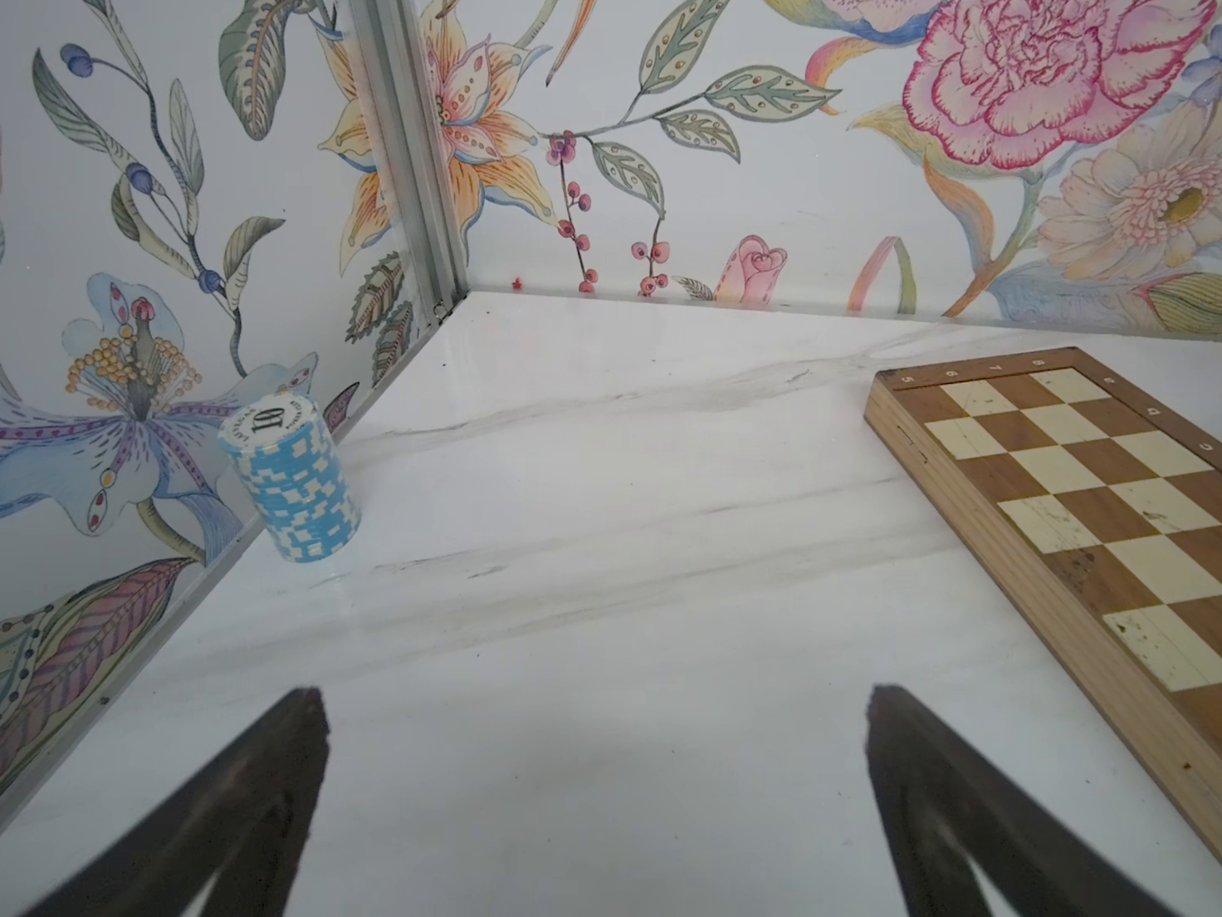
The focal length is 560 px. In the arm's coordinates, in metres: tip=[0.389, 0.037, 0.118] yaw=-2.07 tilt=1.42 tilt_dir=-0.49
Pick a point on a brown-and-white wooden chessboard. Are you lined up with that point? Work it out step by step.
Brown-and-white wooden chessboard: at (1211, 603)
Where the gripper would land if it went straight down: below the picture
Offset right in the picture: about 0.210 m
Offset up in the picture: about 0.070 m
Picture right, in the arm's axes = (cos(yaw), sin(yaw)) = (cos(-2.07), sin(-2.07)) = (-0.479, -0.878)
Picture up, in the arm's axes = (-sin(yaw), cos(yaw)) = (0.878, -0.479)
Move = offset right * picture right + offset up * picture up = 0.210 * (-0.479, -0.878) + 0.070 * (0.878, -0.479) = (-0.039, -0.218) m
Goal = tip + move = (0.389, 0.037) + (-0.039, -0.218) = (0.350, -0.181) m
Distance to move = sqrt((-0.039)^2 + (-0.218)^2) = 0.221 m
Lined up (within 0.02 m)? 0.221 >= 0.02, so no
